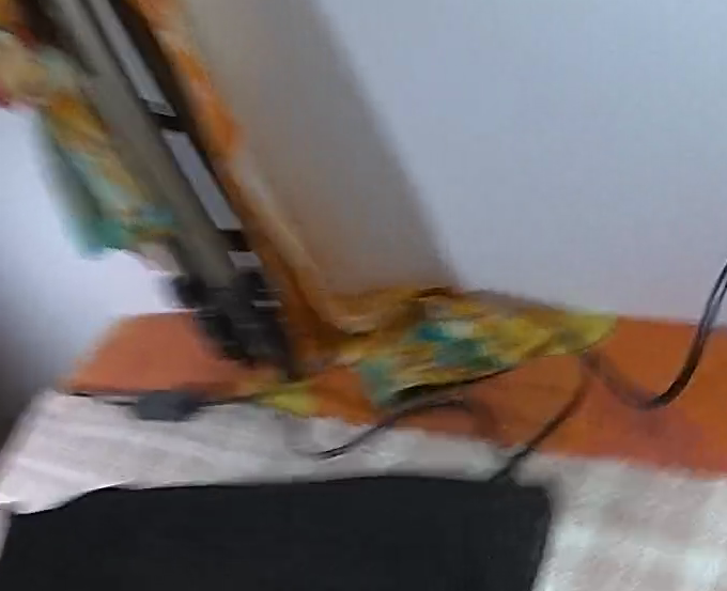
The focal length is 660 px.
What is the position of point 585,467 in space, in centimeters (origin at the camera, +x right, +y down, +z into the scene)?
(8.3, 6.3, 23.0)

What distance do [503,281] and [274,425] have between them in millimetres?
141

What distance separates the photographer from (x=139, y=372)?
0.474m

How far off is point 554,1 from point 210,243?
0.186m

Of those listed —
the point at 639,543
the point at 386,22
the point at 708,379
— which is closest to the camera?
the point at 639,543

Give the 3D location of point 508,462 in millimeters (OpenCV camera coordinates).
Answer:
(57, 65, 248)

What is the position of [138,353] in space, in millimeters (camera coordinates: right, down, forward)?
(-179, 37, 500)

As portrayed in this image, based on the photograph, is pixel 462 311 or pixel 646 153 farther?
pixel 462 311

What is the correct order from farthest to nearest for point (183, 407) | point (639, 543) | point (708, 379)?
1. point (183, 407)
2. point (708, 379)
3. point (639, 543)

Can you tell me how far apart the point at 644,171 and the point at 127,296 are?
468mm

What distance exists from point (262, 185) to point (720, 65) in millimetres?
207

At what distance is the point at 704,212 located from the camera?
0.239 meters

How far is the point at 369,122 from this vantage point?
0.312 metres

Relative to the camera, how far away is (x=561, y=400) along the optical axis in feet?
0.855

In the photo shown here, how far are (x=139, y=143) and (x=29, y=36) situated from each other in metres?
0.076

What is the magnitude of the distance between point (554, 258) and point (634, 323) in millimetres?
51

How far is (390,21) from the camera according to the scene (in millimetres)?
265

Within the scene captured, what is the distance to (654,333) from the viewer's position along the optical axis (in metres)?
0.265

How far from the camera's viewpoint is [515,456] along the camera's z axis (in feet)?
0.816

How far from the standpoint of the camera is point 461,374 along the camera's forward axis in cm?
29.7

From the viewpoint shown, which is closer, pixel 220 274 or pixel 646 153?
pixel 646 153

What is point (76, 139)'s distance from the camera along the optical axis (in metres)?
0.270

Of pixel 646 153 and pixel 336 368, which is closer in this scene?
pixel 646 153
